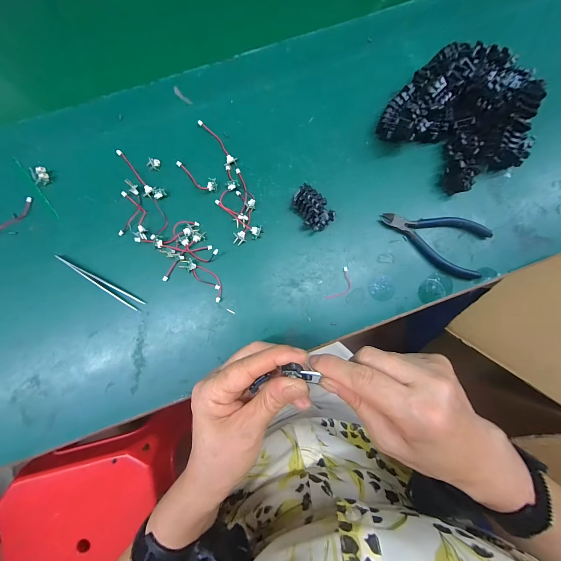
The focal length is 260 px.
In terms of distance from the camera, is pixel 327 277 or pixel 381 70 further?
pixel 381 70

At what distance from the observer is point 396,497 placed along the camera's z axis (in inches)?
10.70

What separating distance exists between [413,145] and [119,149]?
336mm

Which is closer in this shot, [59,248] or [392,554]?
[392,554]

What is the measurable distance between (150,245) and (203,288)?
0.074 meters

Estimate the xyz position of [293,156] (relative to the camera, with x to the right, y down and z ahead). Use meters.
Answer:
(0.015, -0.142, 0.302)

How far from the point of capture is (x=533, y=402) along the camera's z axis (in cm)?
33.8

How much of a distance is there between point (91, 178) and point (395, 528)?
41.6 centimetres

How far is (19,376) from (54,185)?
20.4 cm

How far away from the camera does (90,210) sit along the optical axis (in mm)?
287

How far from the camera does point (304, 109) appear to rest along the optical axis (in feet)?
1.009

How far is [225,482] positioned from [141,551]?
0.098 metres

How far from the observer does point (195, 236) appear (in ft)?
0.930

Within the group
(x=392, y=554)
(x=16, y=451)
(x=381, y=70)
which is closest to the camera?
(x=392, y=554)

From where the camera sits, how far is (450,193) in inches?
11.71

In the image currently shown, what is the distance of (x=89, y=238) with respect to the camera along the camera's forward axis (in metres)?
0.287

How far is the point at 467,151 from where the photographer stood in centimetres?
28.4

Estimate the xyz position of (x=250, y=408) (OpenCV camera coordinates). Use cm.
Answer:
(-2.3, 9.8, 20.3)

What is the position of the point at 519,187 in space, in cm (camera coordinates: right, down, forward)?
(27.7, -10.8, 30.7)

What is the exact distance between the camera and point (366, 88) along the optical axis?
0.317 m

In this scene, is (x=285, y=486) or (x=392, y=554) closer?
(x=392, y=554)

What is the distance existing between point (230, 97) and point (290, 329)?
275 millimetres

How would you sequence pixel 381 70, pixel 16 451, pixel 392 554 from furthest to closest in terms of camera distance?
pixel 381 70
pixel 16 451
pixel 392 554
